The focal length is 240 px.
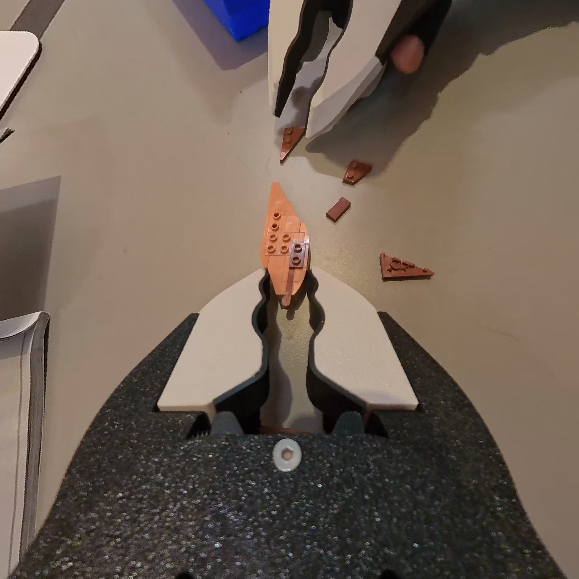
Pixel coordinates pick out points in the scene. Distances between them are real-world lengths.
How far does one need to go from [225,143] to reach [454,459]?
218 millimetres

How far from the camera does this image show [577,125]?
156mm

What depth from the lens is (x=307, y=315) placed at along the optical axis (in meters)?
0.146

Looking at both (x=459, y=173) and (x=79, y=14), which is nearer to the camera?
(x=459, y=173)

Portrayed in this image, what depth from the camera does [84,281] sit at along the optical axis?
170mm

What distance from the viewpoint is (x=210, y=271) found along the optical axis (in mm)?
161

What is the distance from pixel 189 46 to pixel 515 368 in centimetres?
34.6

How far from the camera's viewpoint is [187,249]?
167 mm

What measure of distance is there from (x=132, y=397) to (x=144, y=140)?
0.213 meters

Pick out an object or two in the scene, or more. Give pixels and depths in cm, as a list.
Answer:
- short wedge (356, 173): 16.3 cm
- orange hull (283, 241): 14.5 cm
- flat tile (338, 209): 15.8 cm
- desk (141, 219): 17.8 cm
- small dark plate (297, 259): 13.7 cm
- larger triangle plate (404, 267): 14.2 cm

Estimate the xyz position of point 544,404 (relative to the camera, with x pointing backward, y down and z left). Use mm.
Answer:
(-120, 57, -126)

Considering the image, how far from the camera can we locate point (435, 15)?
133 millimetres

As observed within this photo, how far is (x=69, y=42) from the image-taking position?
241mm

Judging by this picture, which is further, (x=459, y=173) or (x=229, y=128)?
(x=229, y=128)

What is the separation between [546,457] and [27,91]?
1.540ft

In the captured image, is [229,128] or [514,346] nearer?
[514,346]

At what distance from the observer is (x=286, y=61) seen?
0.484 feet

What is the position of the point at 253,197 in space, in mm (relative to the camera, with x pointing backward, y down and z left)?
(-171, -65, 25)
